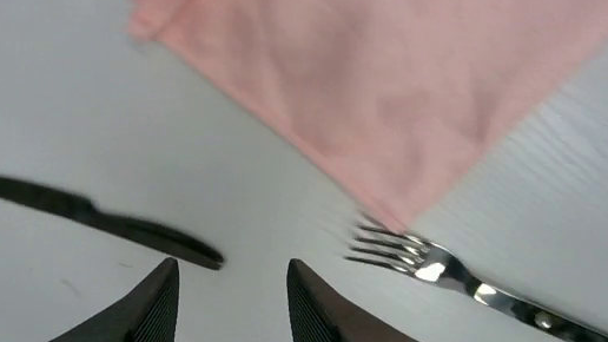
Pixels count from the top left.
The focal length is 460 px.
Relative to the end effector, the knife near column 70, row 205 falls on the left.
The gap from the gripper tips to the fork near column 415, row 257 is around 15 cm.
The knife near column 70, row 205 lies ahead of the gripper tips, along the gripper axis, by 12 cm.
